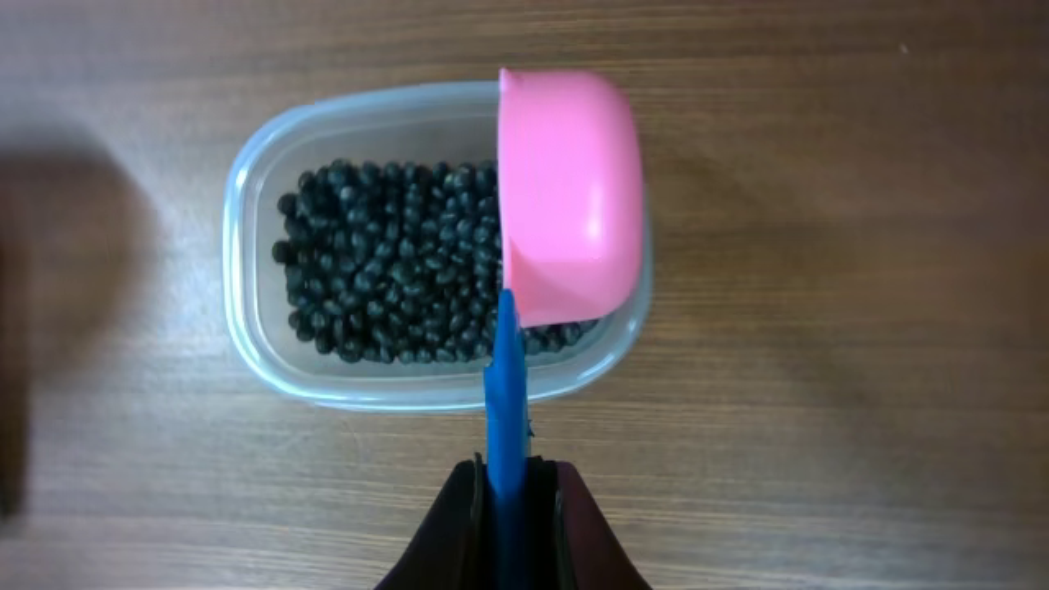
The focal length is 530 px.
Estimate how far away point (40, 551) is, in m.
0.276
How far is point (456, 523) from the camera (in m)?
0.070
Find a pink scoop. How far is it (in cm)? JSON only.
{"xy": [569, 154], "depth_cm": 12.8}
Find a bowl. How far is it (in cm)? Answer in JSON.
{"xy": [428, 123], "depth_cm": 21.1}
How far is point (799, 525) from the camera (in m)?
0.244
